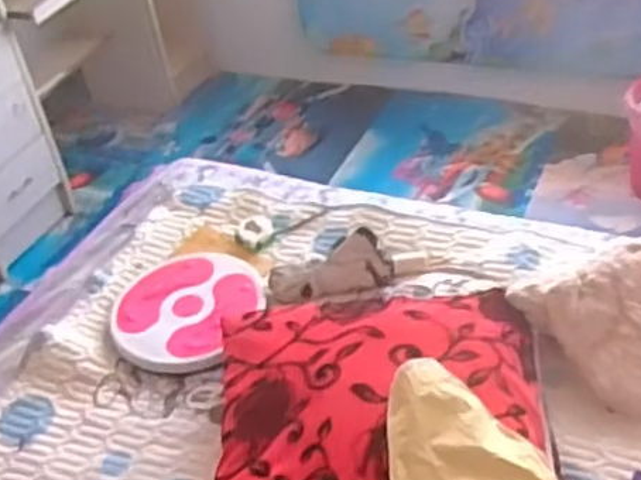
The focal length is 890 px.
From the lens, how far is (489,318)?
1268mm

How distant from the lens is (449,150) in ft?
8.198

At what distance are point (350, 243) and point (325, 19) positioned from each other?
1342mm

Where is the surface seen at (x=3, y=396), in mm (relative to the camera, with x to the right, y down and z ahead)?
(-482, 237, 1384)

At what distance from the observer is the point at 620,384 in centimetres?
124.9

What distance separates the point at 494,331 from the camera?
125.0 centimetres

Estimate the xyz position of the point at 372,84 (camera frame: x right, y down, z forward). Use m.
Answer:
(0.162, -0.489, 2.800)

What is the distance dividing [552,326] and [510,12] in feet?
4.791

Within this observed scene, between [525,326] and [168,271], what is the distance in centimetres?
62.6

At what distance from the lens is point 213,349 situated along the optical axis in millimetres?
1397

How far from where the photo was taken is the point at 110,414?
53.69 inches

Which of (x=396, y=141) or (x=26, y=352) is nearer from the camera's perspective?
(x=26, y=352)

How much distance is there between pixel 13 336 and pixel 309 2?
59.73 inches

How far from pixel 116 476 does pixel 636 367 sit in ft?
2.450

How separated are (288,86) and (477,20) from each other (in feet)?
2.183

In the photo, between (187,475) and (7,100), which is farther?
(7,100)

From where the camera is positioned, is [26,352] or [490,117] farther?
[490,117]

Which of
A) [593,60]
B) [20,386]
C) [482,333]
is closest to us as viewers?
[482,333]

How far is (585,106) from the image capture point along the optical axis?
8.435 ft

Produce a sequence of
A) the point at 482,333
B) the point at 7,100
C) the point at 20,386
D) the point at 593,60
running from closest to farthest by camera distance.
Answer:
the point at 482,333, the point at 20,386, the point at 7,100, the point at 593,60

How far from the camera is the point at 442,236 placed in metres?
1.547

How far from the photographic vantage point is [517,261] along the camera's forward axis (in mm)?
1479

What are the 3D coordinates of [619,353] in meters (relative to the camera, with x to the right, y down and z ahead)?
(0.425, 0.162, 1.256)
